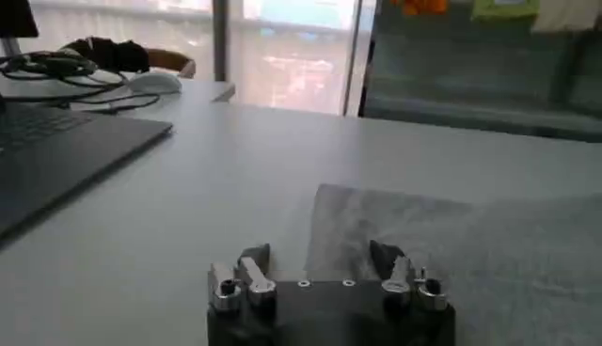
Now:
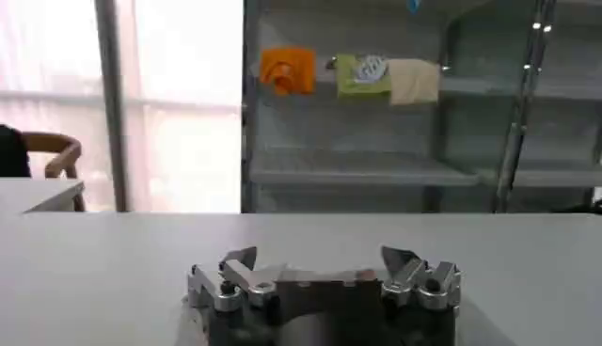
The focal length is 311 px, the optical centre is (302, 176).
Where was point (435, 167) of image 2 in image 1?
[559, 111]
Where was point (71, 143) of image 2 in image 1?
[187, 61]
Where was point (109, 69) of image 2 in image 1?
out of view
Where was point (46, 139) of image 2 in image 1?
[167, 56]
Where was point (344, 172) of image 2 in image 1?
[460, 105]
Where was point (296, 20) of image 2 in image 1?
out of view
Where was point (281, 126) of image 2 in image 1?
[388, 55]
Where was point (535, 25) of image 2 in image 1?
out of view
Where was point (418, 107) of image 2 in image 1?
[548, 41]
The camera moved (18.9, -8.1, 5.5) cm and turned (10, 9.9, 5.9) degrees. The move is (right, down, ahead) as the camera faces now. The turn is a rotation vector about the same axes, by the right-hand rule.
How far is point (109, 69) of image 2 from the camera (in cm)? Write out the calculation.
In image 1: out of view, so can't triangulate
Depth ≈ 152.8 cm
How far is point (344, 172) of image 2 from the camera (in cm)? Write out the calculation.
In image 1: (460, 105)
Lens distortion: small
Corrected for the turn = (460, 105) rotated by (-10, -9.9, -5.9) degrees = (390, 152)
Shift in x = 390 - 344 = 46 px
Pixels from centre = 390 - 302 = 88 px
Depth = (focal length × move right - pixels from centre × move ahead) / shift = (311 × 18.9 - 88 × 5.5) / 46 = (5877.9 - 484) / 46 = 5393.9 / 46 = 117.3 cm
